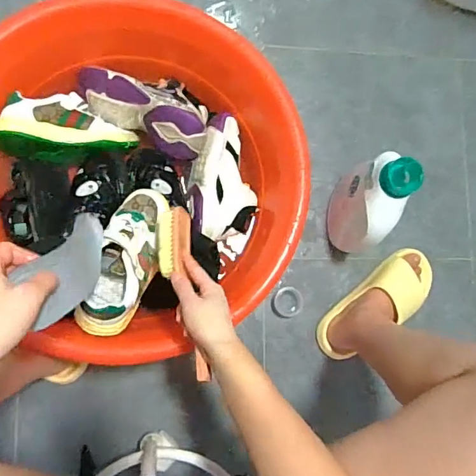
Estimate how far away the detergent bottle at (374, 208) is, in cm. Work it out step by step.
Edges: (399, 154), (337, 250)
Actual span across the line of sight ~ 18.5 cm
Span in pixels = sqrt((399 - 337)**2 + (250 - 154)**2) = 114 px
Focal length ~ 460 px
Distance from the camera = focal length * actual span / span in pixels = 460 * 18.5 / 114 = 74.6 cm
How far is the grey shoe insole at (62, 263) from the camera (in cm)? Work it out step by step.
Edges: (13, 283), (95, 215)
Actual span across the line of sight ~ 11.3 cm
Span in pixels = sqrt((95 - 13)**2 + (283 - 215)**2) = 107 px
Distance from the camera = focal length * actual span / span in pixels = 460 * 11.3 / 107 = 48.6 cm
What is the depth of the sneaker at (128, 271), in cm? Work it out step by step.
Edges: (153, 189), (99, 336)
Actual span across the line of sight ~ 21.6 cm
Span in pixels = sqrt((153 - 99)**2 + (336 - 189)**2) = 157 px
Distance from the camera = focal length * actual span / span in pixels = 460 * 21.6 / 157 = 63.3 cm
